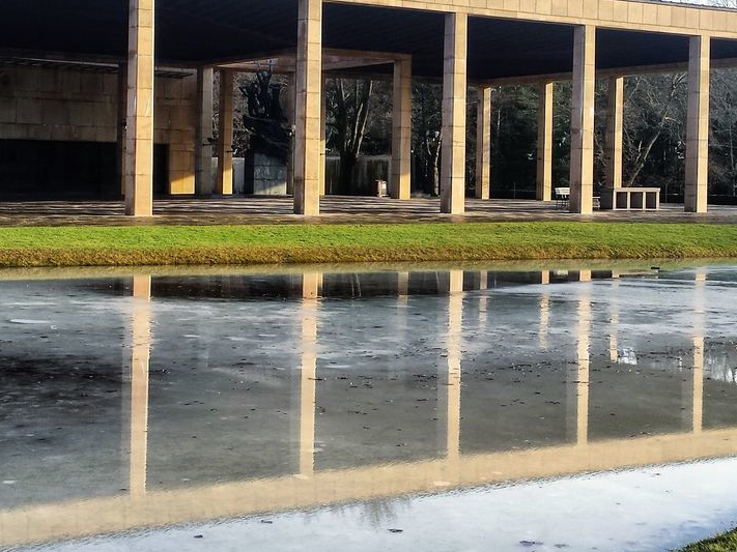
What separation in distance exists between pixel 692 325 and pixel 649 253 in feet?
50.4

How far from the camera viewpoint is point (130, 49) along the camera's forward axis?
124 feet

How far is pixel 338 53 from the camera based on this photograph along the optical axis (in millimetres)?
60529

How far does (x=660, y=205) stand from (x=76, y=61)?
31.6 metres

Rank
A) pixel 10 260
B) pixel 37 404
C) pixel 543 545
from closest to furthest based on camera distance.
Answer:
pixel 543 545
pixel 37 404
pixel 10 260

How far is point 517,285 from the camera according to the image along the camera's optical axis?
77.7 feet

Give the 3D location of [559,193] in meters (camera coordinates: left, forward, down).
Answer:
(-12.10, 78.67, -5.26)

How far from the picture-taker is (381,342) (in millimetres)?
15593

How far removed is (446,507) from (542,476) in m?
1.10

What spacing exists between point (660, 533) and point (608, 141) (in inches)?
2369

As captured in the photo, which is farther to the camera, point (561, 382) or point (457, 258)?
point (457, 258)

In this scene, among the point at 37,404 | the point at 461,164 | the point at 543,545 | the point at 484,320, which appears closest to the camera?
the point at 543,545

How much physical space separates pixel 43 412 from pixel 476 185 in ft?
217

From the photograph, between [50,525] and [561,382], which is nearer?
[50,525]

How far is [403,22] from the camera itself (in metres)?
49.0

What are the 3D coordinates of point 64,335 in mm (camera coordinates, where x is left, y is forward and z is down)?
(3755, 15540, 727)

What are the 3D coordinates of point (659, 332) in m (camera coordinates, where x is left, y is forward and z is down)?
(-3.93, 16.78, 0.77)

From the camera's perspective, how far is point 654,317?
18.5m

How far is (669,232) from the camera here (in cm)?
3689

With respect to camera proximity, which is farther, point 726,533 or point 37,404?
point 37,404

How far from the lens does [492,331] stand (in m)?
16.7

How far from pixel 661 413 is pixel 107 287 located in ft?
41.7

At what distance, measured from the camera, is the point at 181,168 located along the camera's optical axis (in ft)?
218
